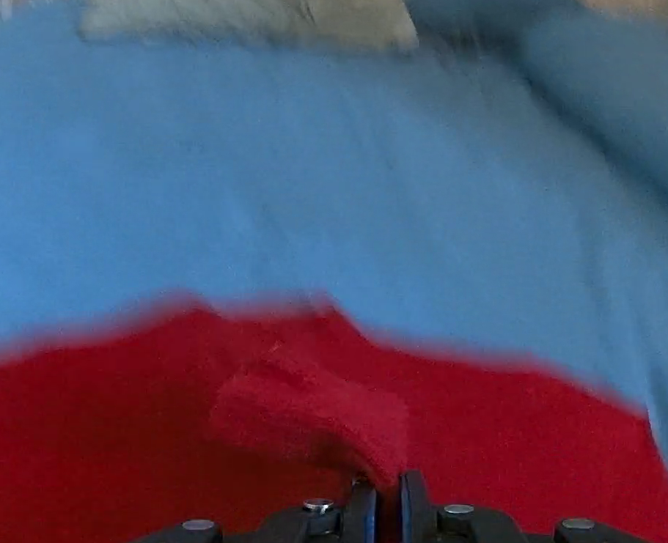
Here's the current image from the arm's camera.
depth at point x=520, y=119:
0.75 m
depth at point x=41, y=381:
0.25 m
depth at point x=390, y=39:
0.97 m
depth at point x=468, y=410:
0.27 m
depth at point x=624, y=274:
0.42 m
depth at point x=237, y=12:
0.95 m
